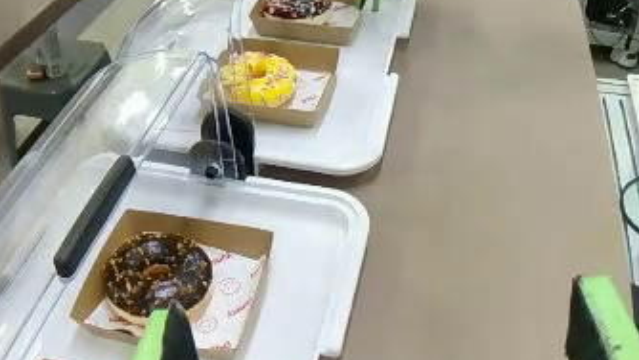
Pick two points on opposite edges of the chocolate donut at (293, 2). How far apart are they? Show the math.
True span ≈ 9.1 cm
Edges: (264, 1), (330, 1)
Apparent span = 330 − 264 = 66 px
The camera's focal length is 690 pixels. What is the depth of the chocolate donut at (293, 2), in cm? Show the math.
Distance = focal length × true span ÷ apparent span = 690 × 9.1 ÷ 66 = 95.1 cm
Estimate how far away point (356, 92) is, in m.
0.813
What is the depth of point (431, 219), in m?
0.656
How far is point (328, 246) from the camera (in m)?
0.617
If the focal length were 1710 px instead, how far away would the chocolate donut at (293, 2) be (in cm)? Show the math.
Distance = focal length × true span ÷ apparent span = 1710 × 9.1 ÷ 66 = 235.8 cm
